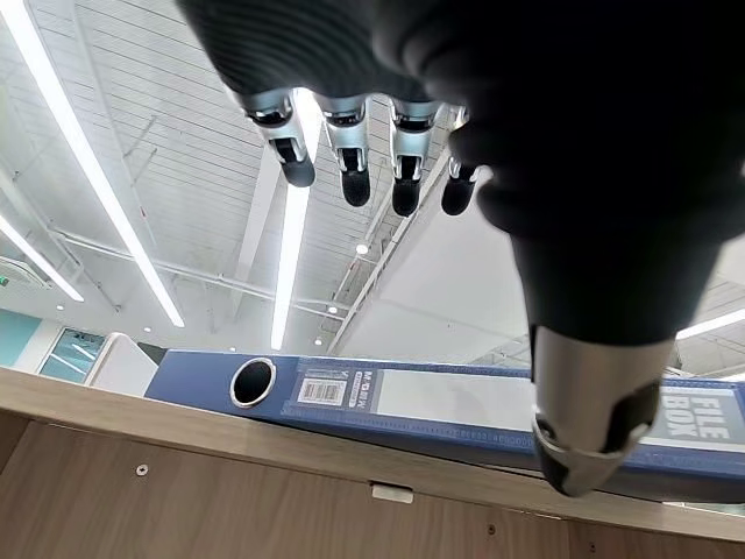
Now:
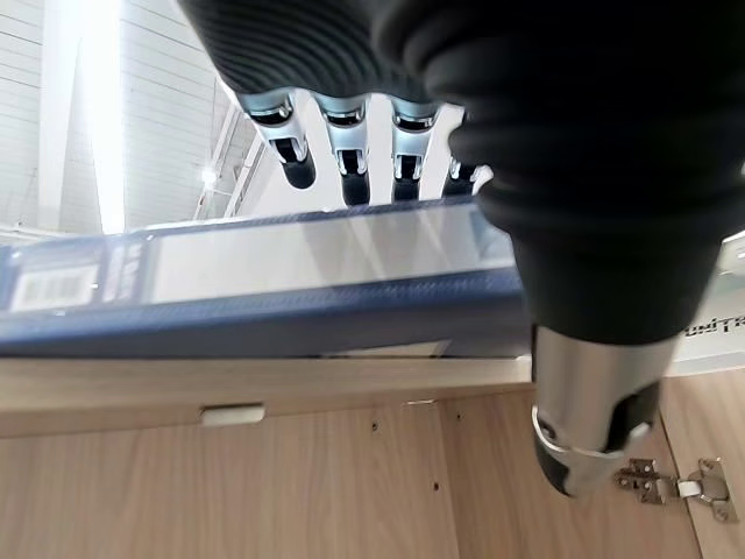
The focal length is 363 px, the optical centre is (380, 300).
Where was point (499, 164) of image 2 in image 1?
on the gripper
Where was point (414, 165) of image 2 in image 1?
on the gripper
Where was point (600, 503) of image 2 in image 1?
out of view
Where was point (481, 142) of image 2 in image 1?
on the gripper
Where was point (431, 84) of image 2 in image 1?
on the gripper
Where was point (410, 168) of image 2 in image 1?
on the gripper
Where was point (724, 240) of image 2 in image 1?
on the gripper
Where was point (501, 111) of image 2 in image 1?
on the gripper
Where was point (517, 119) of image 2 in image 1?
on the gripper
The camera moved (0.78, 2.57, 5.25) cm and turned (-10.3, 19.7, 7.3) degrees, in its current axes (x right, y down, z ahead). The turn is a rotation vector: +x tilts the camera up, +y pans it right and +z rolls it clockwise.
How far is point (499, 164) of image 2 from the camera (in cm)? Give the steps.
Match in image 1: it moves with the camera, so can't triangulate
Estimated depth ≈ 6.1 cm
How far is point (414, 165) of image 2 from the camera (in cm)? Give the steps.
Match in image 1: it moves with the camera, so can't triangulate
Estimated depth ≈ 15.7 cm
